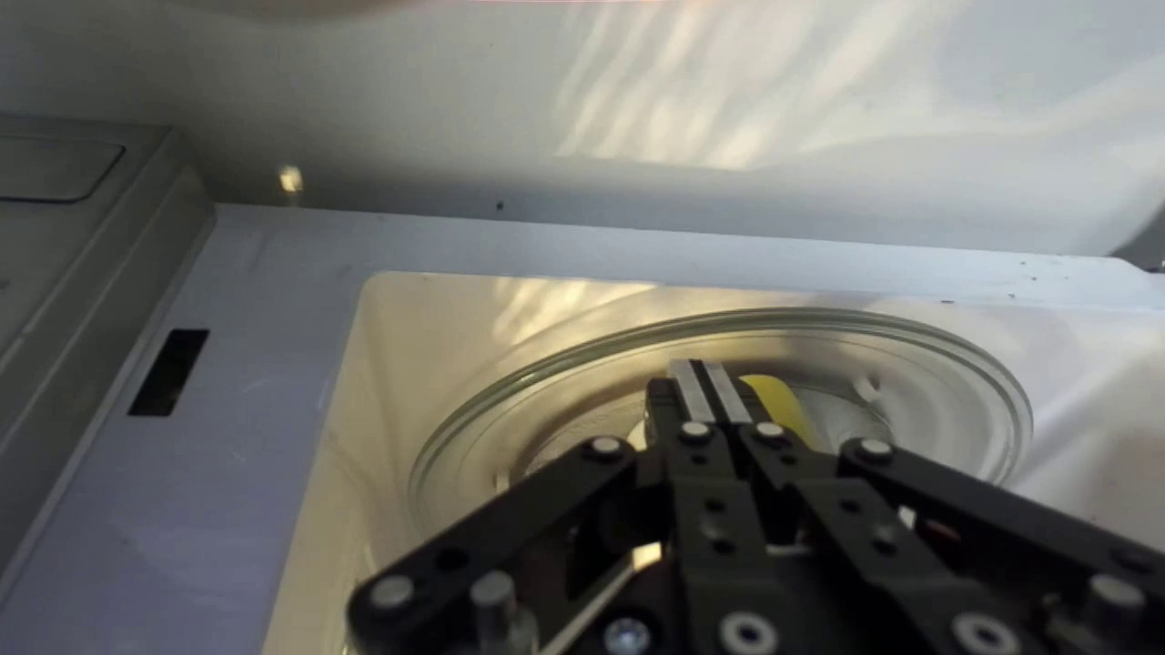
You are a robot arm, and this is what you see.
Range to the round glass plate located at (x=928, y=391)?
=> About 23.9 cm
